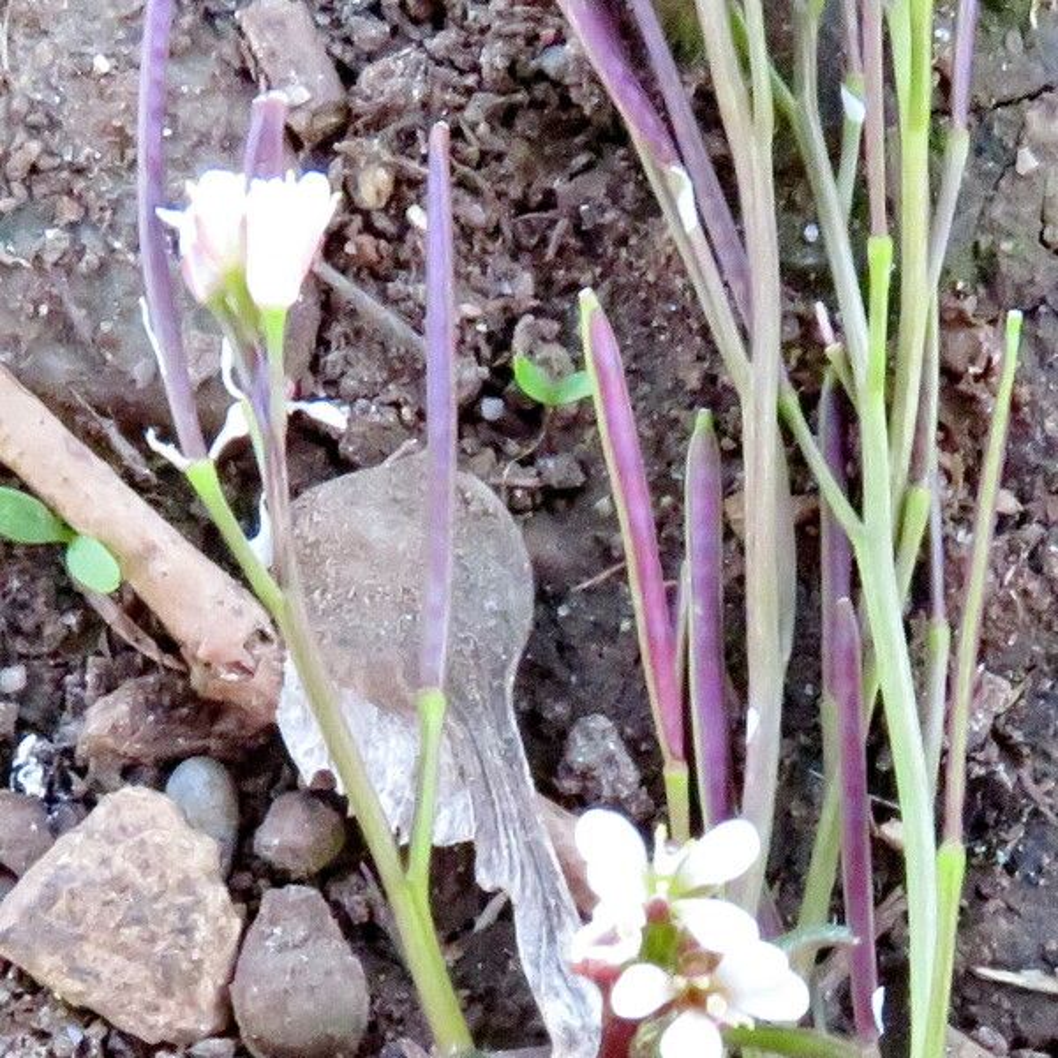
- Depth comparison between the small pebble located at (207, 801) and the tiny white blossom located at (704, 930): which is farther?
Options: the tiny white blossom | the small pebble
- the small pebble
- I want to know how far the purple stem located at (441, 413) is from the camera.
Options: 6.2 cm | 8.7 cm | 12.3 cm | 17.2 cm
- 8.7 cm
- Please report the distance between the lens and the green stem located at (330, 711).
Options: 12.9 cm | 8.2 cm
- 8.2 cm
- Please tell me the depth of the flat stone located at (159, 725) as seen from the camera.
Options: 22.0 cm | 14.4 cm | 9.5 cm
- 9.5 cm
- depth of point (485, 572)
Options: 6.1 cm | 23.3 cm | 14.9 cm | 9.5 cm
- 9.5 cm
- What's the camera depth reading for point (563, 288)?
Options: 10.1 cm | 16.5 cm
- 10.1 cm
